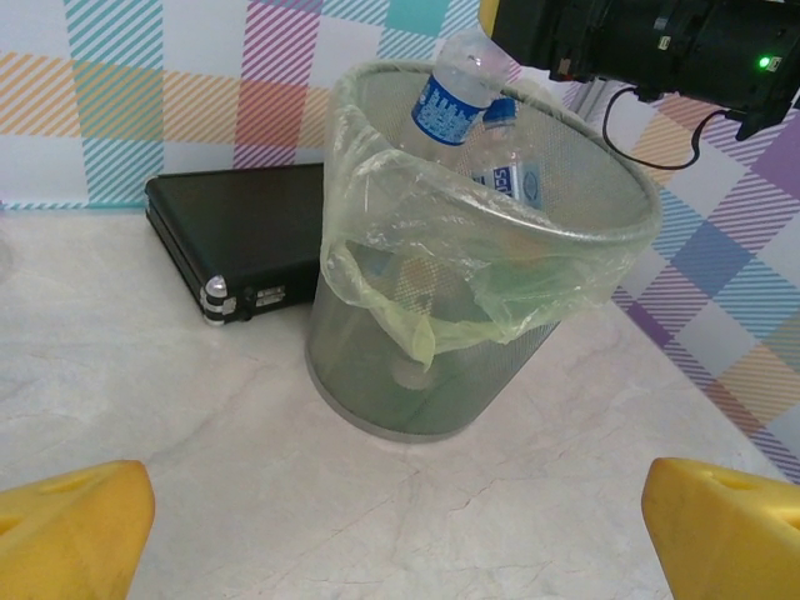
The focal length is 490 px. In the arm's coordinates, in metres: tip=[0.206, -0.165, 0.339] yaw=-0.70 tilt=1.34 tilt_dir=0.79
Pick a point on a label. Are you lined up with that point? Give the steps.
Label: at (445, 118)
Spot straight below the gripper: below the image
Offset right in the image ≈ 0.060 m
Offset up in the image ≈ 0.358 m
Image right, in the arm's axes = (cos(yaw), sin(yaw)) = (cos(-0.70), sin(-0.70)) = (0.765, -0.644)
Image up, in the arm's axes = (-sin(yaw), cos(yaw)) = (0.644, 0.765)
Move = offset right * image right + offset up * image up = 0.060 * (0.765, -0.644) + 0.358 * (0.644, 0.765) = (0.276, 0.235) m
Goal = tip + move = (0.206, -0.165) + (0.276, 0.235) = (0.482, 0.070) m
Length of the move = sqrt(0.276^2 + 0.235^2) = 0.362 m
Lined up (within 0.02 m)? 0.362 >= 0.02, so no
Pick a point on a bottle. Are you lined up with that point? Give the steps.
Bottle: at (470, 69)
Spot straight below the gripper: below the image
Offset right in the image ≈ 0.063 m
Offset up in the image ≈ 0.350 m
Image right, in the arm's axes = (cos(yaw), sin(yaw)) = (cos(-0.70), sin(-0.70)) = (0.765, -0.644)
Image up, in the arm's axes = (-sin(yaw), cos(yaw)) = (0.644, 0.765)
Move = offset right * image right + offset up * image up = 0.063 * (0.765, -0.644) + 0.350 * (0.644, 0.765) = (0.274, 0.227) m
Goal = tip + move = (0.206, -0.165) + (0.274, 0.227) = (0.480, 0.062) m
Length of the move = sqrt(0.274^2 + 0.227^2) = 0.356 m
Lined up (within 0.02 m)? 0.356 >= 0.02, so no
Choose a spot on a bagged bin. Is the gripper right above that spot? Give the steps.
Bagged bin: at (448, 280)
Spot straight below the gripper: below the image
Offset right in the image ≈ 0.066 m
Offset up in the image ≈ 0.199 m
Image right, in the arm's axes = (cos(yaw), sin(yaw)) = (cos(-0.70), sin(-0.70)) = (0.765, -0.644)
Image up, in the arm's axes = (-sin(yaw), cos(yaw)) = (0.644, 0.765)
Move = offset right * image right + offset up * image up = 0.066 * (0.765, -0.644) + 0.199 * (0.644, 0.765) = (0.179, 0.110) m
Goal = tip + move = (0.206, -0.165) + (0.179, 0.110) = (0.385, -0.055) m
Length of the move = sqrt(0.179^2 + 0.110^2) = 0.210 m
Lined up (within 0.02 m)? 0.210 >= 0.02, so no
